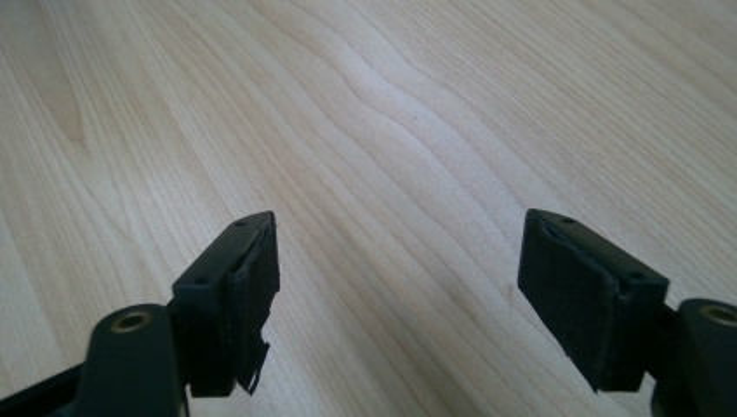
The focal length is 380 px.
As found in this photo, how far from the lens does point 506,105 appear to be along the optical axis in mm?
154

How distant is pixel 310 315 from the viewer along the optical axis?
0.433 ft

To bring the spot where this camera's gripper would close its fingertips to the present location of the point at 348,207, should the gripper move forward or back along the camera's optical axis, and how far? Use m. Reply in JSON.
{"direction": "forward", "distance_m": 0.032}

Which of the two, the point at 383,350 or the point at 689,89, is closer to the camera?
the point at 383,350

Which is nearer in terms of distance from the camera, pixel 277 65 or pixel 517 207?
pixel 517 207

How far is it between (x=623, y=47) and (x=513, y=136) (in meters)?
0.066

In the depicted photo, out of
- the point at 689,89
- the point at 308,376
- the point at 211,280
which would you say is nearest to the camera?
the point at 211,280

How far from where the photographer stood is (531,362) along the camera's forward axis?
12.3 cm

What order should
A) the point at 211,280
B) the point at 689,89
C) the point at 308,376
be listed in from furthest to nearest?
the point at 689,89 → the point at 308,376 → the point at 211,280

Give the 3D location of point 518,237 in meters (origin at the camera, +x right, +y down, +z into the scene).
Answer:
(0.055, 0.011, 0.137)

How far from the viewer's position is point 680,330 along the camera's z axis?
61 mm

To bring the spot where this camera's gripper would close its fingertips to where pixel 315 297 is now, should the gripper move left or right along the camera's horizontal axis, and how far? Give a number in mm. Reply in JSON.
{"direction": "left", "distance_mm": 27}

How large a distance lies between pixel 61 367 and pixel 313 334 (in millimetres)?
89

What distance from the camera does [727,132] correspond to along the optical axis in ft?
0.475

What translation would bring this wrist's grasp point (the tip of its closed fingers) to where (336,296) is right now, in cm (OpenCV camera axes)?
(-2.0, 2.5, 2.1)

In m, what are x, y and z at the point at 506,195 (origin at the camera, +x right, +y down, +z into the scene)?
(0.052, -0.005, 0.142)

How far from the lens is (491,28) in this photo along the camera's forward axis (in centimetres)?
16.7

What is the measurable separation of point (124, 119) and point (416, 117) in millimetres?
126

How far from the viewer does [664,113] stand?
149 mm

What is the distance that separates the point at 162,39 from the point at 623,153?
0.676 ft

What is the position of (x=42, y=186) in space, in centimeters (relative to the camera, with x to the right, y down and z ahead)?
(-13.4, -0.9, 15.5)

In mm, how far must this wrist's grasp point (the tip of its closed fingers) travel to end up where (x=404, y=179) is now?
39

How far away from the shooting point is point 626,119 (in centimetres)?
14.9

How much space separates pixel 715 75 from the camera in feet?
0.501

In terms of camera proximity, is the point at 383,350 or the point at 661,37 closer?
the point at 383,350

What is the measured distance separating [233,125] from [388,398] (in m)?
0.121
